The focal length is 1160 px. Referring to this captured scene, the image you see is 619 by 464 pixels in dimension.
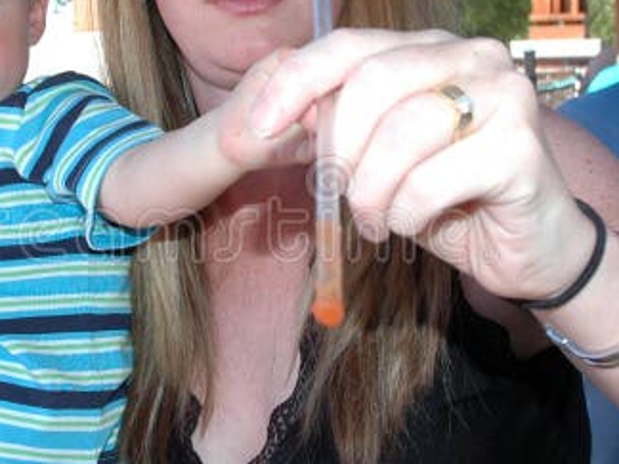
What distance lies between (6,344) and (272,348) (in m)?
0.35

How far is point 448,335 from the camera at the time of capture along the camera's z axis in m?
1.41

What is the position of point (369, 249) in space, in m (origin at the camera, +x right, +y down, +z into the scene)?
(0.07, 0.02, 1.47)

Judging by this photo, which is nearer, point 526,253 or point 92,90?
point 526,253

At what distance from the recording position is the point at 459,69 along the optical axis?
0.78 m

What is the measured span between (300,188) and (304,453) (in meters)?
0.42

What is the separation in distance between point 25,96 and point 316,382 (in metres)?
0.53

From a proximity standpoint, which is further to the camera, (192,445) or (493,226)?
(192,445)

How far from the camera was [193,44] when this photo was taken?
5.18ft

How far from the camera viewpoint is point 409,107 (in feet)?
2.46

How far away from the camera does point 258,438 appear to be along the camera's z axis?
145cm

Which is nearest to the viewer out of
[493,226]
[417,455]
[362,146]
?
[362,146]

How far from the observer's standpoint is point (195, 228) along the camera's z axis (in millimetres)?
1609

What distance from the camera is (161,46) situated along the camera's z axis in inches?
68.9

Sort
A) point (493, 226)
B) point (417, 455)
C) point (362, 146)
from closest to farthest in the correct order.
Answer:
point (362, 146), point (493, 226), point (417, 455)

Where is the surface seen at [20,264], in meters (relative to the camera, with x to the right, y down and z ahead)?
(-0.36, 0.04, 1.42)

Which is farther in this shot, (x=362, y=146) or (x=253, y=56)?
(x=253, y=56)

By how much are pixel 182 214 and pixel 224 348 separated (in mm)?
440

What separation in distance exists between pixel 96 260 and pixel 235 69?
1.08 ft

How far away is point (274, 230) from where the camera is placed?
1642 mm

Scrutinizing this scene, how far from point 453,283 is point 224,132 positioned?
2.00ft

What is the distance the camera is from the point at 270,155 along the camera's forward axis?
90 centimetres

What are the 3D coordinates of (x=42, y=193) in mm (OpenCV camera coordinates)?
(-334, -48, 1431)
